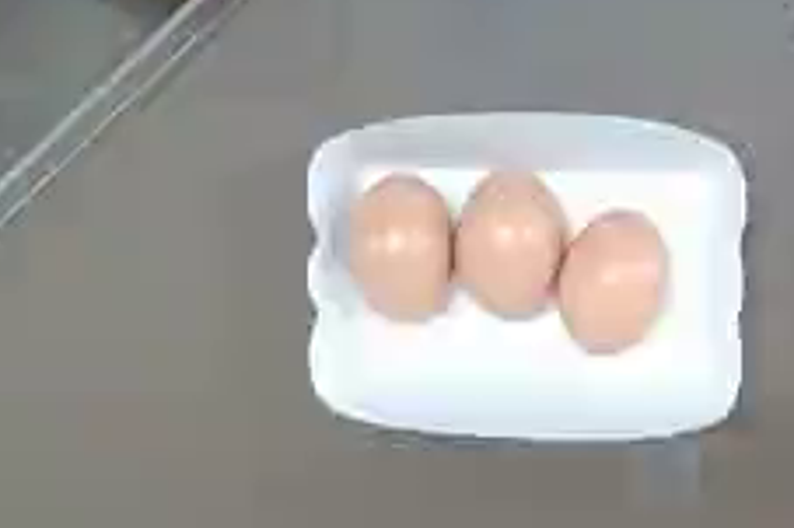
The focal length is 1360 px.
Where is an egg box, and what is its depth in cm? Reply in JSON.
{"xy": [459, 375], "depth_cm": 55.0}
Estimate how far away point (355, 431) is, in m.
0.574
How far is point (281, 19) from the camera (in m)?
0.546
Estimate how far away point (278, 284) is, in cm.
56.4
